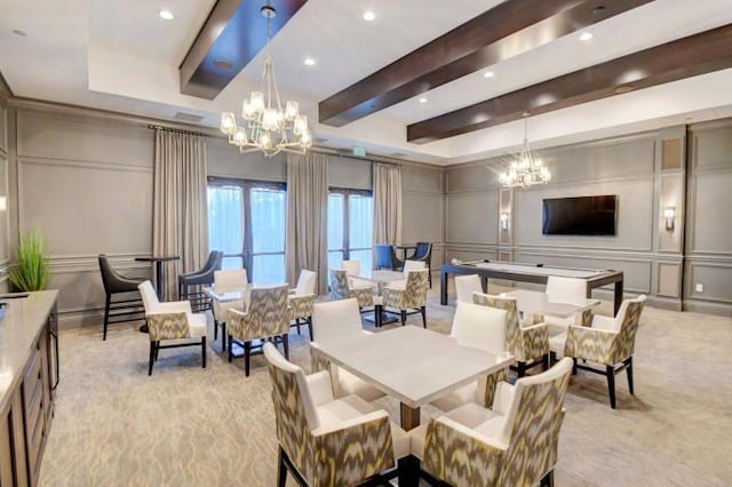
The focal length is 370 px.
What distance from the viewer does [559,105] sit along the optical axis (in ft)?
18.6

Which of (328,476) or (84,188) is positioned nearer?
(328,476)

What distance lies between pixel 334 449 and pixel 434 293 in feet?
22.3

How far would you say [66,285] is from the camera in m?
5.40

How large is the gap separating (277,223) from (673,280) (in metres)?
7.27

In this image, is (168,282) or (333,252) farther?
(333,252)

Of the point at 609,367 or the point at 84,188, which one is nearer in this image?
the point at 609,367

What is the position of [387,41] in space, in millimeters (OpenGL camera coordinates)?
(241, 2295, -4258)

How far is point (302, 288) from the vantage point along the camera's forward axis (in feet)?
16.6

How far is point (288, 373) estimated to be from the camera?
165cm

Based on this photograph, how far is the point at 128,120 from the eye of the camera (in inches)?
224

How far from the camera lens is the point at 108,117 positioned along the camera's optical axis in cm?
552

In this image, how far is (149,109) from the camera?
5258mm

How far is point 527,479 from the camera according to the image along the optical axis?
167cm

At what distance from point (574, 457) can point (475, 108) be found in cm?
548

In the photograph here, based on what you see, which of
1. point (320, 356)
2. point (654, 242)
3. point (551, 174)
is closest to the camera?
point (320, 356)

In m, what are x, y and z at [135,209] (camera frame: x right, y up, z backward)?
(-3.62, 0.53, -5.88)

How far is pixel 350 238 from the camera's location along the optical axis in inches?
341

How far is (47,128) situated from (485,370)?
20.8ft

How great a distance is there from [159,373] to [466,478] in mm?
3425

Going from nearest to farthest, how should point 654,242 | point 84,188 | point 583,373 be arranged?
point 583,373
point 84,188
point 654,242

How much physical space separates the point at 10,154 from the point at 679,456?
766cm

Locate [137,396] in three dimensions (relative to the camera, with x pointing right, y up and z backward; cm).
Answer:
(-206, -138, -338)
